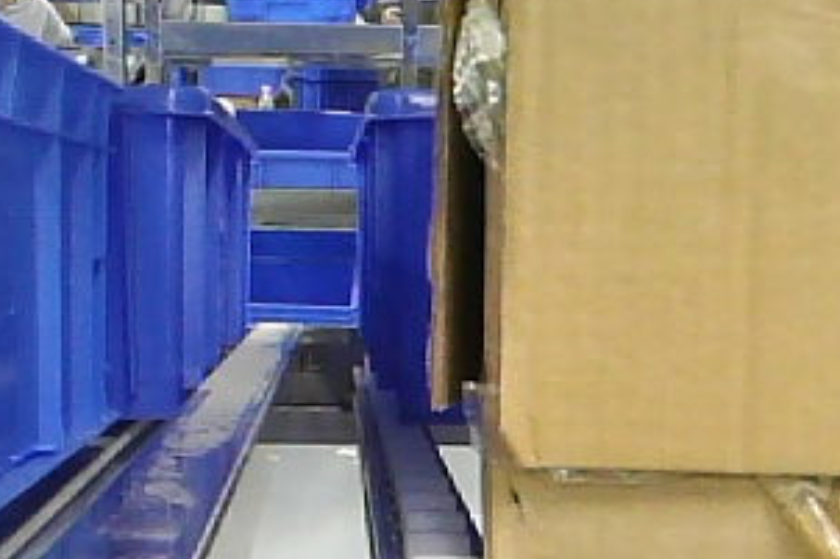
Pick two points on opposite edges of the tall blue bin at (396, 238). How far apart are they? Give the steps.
Real size ≈ 16.3 cm
Edges: (396, 90), (396, 399)
Apparent size = 399 - 90 = 309 px
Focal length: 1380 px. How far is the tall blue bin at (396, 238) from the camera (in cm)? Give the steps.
Depth = focal length * real size / apparent size = 1380 * 16.3 / 309 = 72.8 cm
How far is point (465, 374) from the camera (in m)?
0.432
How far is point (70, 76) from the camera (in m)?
0.551
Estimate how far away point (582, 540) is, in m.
0.397
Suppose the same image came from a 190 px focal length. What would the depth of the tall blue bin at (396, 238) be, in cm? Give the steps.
Depth = focal length * real size / apparent size = 190 * 16.3 / 309 = 10.0 cm
